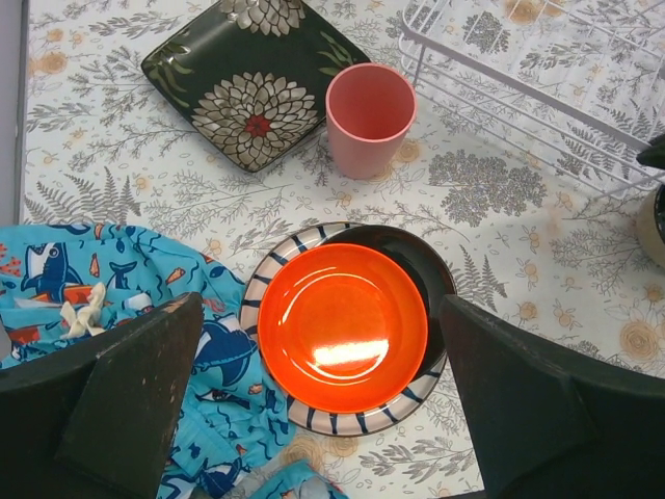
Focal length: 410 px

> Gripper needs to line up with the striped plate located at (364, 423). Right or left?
Right
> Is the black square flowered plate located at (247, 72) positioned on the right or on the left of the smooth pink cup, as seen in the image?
Left
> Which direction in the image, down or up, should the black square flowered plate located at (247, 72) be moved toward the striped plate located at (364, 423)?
Down
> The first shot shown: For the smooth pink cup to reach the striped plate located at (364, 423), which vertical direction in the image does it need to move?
Down
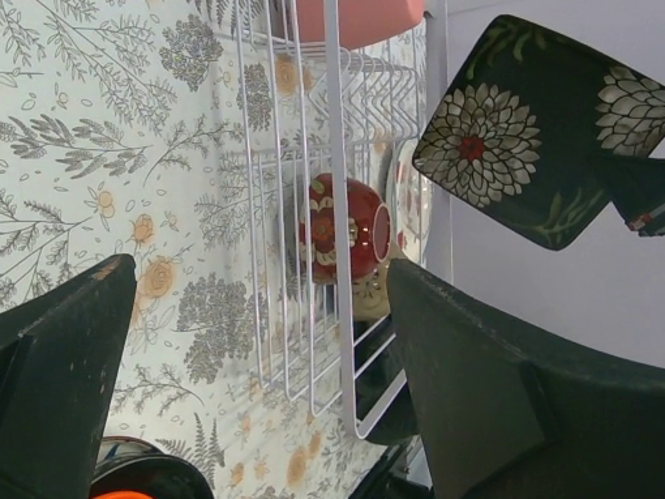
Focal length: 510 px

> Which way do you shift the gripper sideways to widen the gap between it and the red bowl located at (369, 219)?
Left
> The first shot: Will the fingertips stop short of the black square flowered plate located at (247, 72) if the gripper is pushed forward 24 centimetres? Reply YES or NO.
YES
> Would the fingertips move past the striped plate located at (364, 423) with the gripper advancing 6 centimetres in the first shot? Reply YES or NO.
YES
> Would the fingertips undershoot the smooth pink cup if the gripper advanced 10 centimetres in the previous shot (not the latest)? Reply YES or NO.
YES
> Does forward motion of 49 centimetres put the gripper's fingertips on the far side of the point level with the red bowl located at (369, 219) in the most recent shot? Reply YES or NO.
YES
